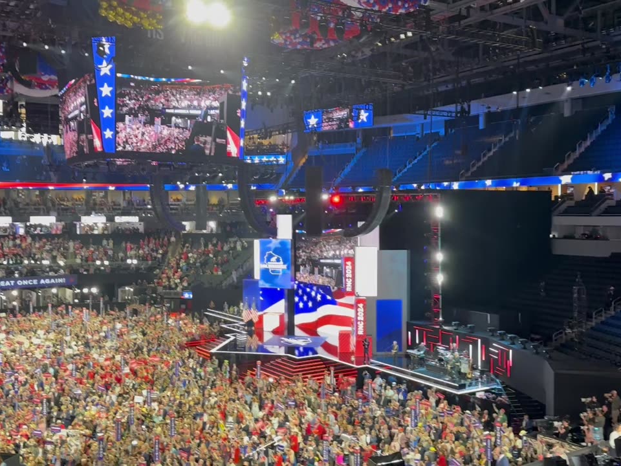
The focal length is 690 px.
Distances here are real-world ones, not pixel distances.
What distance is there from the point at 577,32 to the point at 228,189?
29010mm

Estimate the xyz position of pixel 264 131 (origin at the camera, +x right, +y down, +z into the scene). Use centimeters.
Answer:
(-224, -500, 3362)

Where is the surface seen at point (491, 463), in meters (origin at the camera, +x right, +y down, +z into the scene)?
(3.16, 4.02, 12.04)

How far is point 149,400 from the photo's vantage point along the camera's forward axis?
52.1ft

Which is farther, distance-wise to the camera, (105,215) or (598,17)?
(105,215)

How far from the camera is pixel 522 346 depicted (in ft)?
64.9

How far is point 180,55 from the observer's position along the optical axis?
18414 mm

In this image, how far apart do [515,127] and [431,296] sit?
9829 millimetres

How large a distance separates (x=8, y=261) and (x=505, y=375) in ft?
77.9

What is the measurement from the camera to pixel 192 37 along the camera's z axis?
17.7 m

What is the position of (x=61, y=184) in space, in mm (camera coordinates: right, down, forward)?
(-13817, -2677, 37876)

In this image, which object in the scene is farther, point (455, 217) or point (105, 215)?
point (105, 215)

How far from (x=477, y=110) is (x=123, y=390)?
21.0 metres

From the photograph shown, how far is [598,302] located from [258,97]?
14.5 meters

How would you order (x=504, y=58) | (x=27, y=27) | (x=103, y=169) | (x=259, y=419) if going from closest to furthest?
(x=259, y=419) → (x=27, y=27) → (x=504, y=58) → (x=103, y=169)

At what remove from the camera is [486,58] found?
72.2ft

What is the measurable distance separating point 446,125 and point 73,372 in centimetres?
2211

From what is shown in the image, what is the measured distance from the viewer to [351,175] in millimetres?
35539

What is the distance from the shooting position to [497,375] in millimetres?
20389

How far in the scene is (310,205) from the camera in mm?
19940

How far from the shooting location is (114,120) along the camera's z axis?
18075 millimetres

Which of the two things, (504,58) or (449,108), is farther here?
(449,108)

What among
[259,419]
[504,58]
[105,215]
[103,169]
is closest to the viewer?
[259,419]
